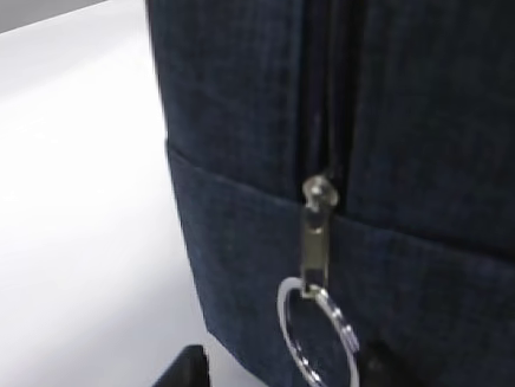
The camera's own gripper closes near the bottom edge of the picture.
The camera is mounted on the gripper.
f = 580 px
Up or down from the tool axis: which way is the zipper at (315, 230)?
up
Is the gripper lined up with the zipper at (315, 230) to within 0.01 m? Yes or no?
no
